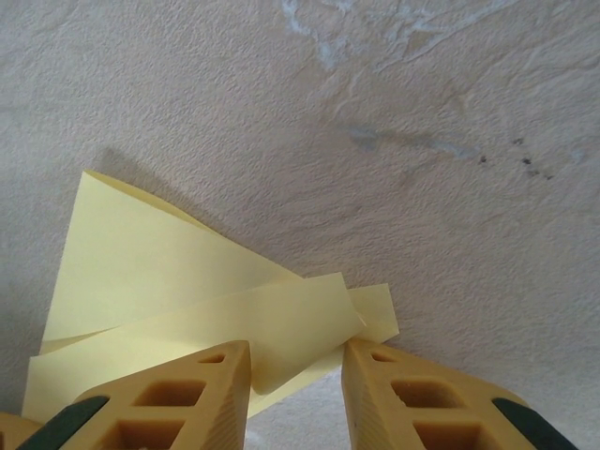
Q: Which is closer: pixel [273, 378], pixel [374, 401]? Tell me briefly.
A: I'd say pixel [374, 401].
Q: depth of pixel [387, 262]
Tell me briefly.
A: I'd say 0.083 metres.
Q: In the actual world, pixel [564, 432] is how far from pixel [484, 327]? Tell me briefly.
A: My estimate is 0.031 metres.
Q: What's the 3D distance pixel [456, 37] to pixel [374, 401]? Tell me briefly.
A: Close to 0.068 metres.
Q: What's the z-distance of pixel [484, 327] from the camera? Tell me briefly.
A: 0.082 metres.
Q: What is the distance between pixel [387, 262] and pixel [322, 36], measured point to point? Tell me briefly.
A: Close to 0.050 metres.
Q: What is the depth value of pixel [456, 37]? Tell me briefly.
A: Roughly 0.069 metres.
